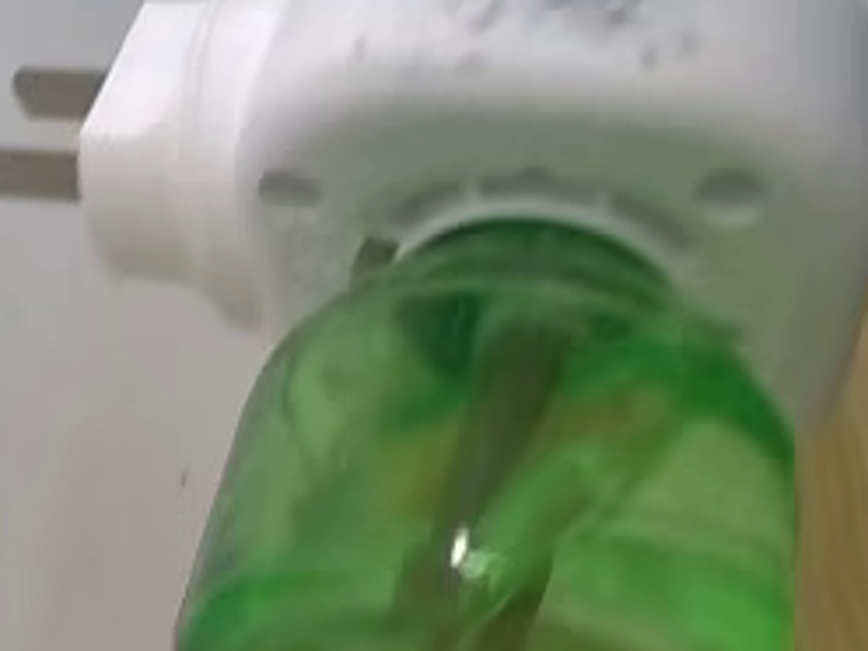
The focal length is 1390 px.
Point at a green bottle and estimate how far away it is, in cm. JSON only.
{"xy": [491, 596], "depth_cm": 8.4}
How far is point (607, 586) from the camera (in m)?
0.083
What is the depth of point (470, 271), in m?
0.094
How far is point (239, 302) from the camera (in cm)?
12.5
